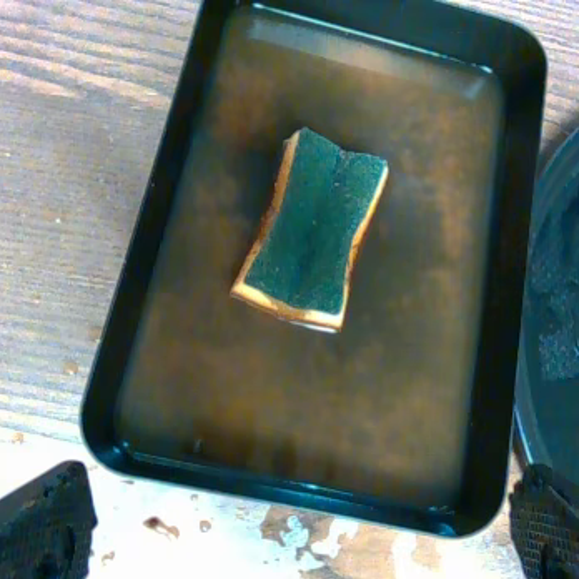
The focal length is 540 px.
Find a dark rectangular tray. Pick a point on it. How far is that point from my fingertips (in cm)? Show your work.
Where the fingertips would meet: at (299, 492), depth ~ 9.5 cm
Dark rectangular tray: at (350, 423), depth ~ 27.2 cm
Forward = object depth - fingertip depth = 27.2 - 9.5 = 17.7 cm
Right of the fingertips ~ 2.4 cm
Down from the fingertips ~ 2.8 cm
Total distance = sqrt(forward**2 + right**2 + down**2) = sqrt(17.7**2 + 2.4**2 + 2.8**2) = 18.1 cm
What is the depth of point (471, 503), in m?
0.259
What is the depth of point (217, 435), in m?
0.261
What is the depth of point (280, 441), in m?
0.265
